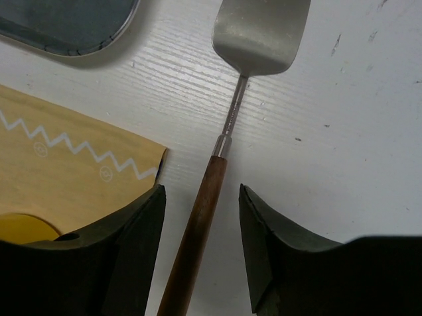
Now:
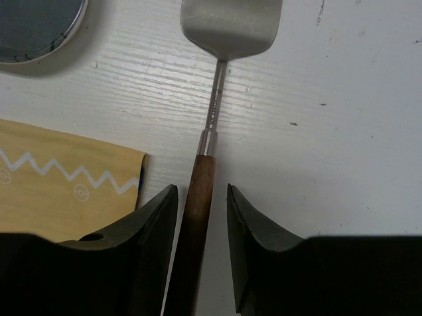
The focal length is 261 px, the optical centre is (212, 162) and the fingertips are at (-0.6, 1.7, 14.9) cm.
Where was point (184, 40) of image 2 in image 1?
[213, 53]
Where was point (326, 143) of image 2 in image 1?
[324, 160]
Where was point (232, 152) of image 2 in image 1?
[241, 157]
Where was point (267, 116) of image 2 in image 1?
[275, 129]
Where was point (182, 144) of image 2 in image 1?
[198, 143]
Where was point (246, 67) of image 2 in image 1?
[263, 84]
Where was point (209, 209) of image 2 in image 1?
[215, 203]
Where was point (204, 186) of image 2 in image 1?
[215, 183]
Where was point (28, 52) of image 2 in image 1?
[78, 47]
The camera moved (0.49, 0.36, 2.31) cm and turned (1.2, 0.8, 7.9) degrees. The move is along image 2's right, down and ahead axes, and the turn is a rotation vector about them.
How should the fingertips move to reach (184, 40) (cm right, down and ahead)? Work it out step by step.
In image 1: (213, 53)
Lens distortion: small
Without the rotation = (213, 53) rotated by (-1.2, -0.8, -7.9) degrees = (195, 60)
Shift in y = 60 − 40 = 20 px
Pixels from centre = 60 − 162 = -102 px
Depth = (focal length × move down − pixels from centre × move ahead) / shift = (261 × 0.36 − (-102) × 2.31) / 20 = (93.96 − (-235.62)) / 20 = 329.58 / 20 = 16.5 cm
Right of the camera ≈ -1.8 cm
Down from the camera ≈ -7.9 cm
Offset = (right, down, depth) − fingertips = (-1.8, -7.9, 16.5) − (-0.6, 1.7, 14.9) = (-1.2, -9.6, 1.6) cm
Would closing now pinch that exact spot? no
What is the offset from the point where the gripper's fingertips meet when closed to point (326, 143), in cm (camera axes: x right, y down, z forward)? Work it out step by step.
In image 1: (324, 160)
Lens distortion: small
Without the rotation = (324, 160) rotated by (-1.2, -0.8, -7.9) degrees = (319, 150)
Shift in x = 319 − 326 = -7 px, too small to triangulate
Estimated depth ≈ 16.2 cm
Right of the camera = (x − centre x) × depth / focal length = (326 − 212) × 16.2 / 261 = 7.1 cm
Down from the camera = (y − centre y) × depth / focal length = (143 − 162) × 16.2 / 261 = -1.2 cm
Offset = (right, down, depth) − fingertips = (7.1, -1.2, 16.2) − (-0.6, 1.7, 14.9) = (7.7, -2.9, 1.3) cm
Would closing now pinch that exact spot? no
